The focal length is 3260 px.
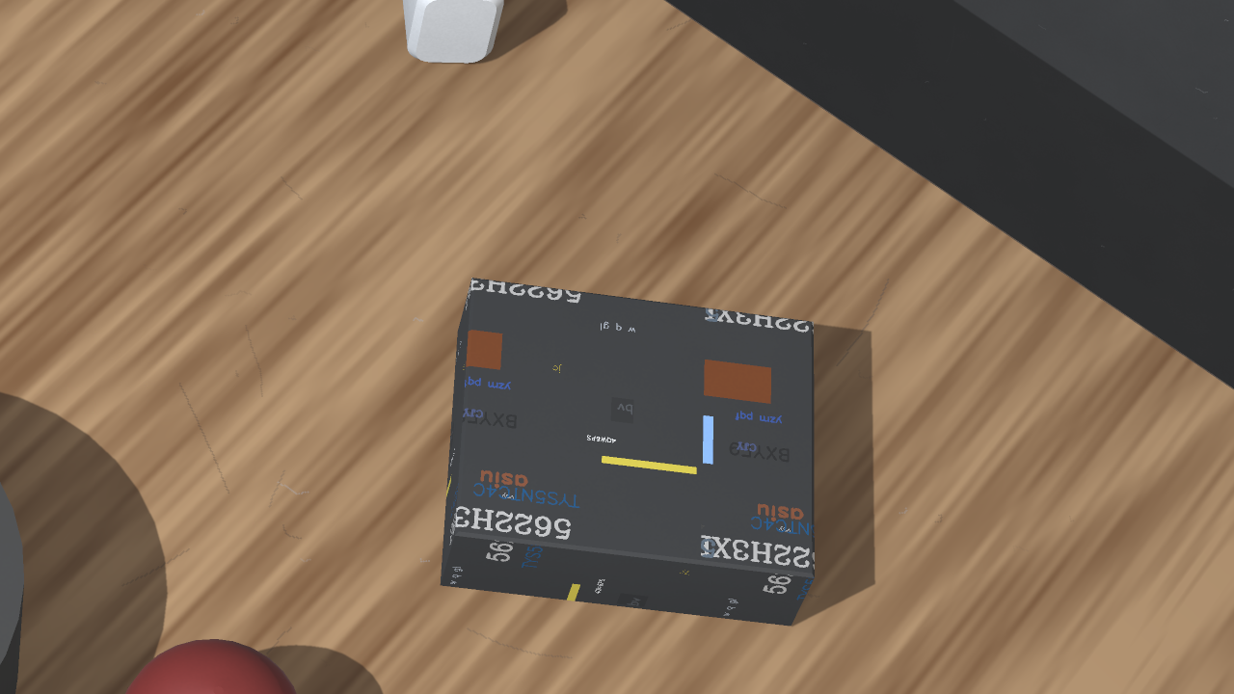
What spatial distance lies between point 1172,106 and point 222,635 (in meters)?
0.63

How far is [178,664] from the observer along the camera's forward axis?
0.73 meters

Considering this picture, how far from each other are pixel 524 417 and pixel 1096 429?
16.2cm

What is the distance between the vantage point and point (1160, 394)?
0.87 meters

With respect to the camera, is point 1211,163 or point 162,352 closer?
point 162,352

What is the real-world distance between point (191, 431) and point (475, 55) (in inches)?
5.54

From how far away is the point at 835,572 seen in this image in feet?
2.70

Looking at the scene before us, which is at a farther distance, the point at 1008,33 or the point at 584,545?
the point at 1008,33

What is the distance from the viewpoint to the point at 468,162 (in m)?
0.87

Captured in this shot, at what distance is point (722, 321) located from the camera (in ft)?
2.71

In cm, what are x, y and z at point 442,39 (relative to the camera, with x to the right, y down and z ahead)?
(-4.7, -8.3, 87.5)

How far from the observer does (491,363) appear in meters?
0.81

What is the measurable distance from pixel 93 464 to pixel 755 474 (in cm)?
16.3

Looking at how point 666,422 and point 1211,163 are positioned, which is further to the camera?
point 1211,163

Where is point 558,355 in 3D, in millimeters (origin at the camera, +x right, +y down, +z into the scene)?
(-14, 2, 810)

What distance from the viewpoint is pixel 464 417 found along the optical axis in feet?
2.61

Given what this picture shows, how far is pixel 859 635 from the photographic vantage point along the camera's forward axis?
0.81 meters
